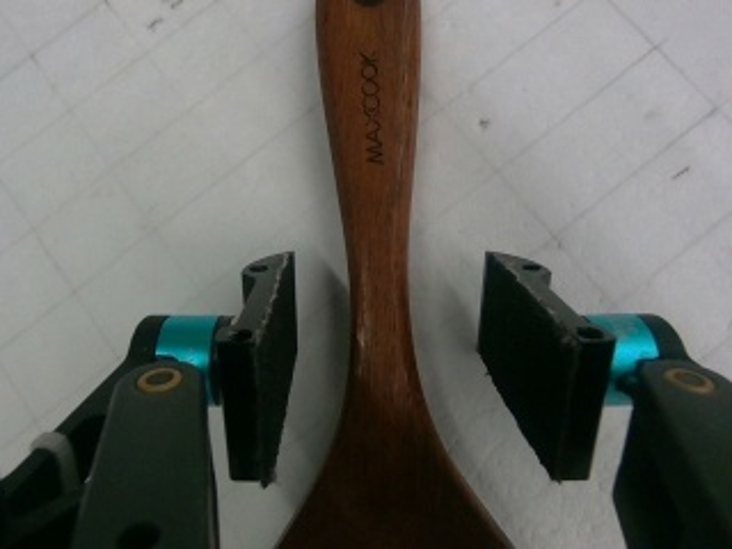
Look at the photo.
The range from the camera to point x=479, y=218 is 113 mm.
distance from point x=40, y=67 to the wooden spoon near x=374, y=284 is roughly 107 mm
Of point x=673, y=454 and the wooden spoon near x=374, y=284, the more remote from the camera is the wooden spoon near x=374, y=284.
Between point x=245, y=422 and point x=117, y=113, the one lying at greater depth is point x=117, y=113.
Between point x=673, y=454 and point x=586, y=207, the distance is 69 mm.
